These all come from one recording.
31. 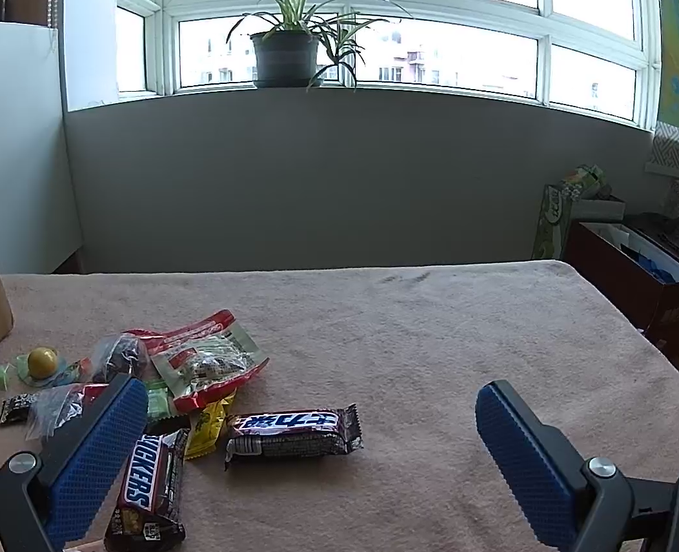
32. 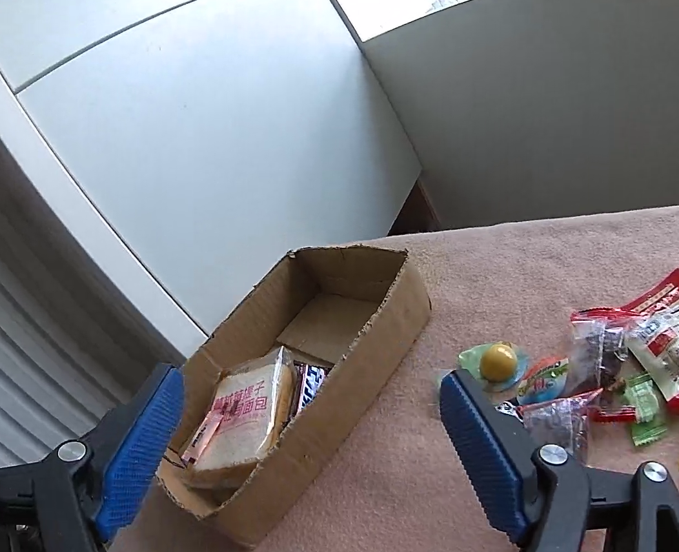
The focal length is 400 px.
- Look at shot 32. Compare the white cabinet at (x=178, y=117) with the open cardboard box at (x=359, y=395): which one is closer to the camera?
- the open cardboard box
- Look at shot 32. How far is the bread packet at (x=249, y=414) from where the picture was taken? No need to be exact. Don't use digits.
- two hundred eighty-three millimetres
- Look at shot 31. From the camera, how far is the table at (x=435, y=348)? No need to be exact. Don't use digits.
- three hundred three millimetres
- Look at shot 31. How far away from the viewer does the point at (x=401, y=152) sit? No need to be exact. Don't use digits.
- eight hundred two millimetres
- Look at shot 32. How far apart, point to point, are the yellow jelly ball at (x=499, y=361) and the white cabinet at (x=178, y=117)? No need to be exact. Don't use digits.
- four hundred twenty-three millimetres
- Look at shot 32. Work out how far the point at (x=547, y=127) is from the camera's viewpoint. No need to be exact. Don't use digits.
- six hundred sixty-five millimetres
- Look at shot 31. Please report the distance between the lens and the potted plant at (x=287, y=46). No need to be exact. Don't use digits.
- six hundred eighty-seven millimetres
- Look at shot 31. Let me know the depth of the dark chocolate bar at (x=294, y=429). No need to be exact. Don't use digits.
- two hundred three millimetres
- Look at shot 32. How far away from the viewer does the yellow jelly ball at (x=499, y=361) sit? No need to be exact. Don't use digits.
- two hundred fifty-seven millimetres
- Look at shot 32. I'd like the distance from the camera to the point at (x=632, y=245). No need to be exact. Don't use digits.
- two hundred seventy millimetres
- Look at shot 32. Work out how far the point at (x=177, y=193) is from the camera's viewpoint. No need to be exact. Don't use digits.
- four hundred eighteen millimetres
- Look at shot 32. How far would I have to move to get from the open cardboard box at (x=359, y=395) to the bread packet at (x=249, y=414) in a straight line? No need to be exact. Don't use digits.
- eighty-four millimetres
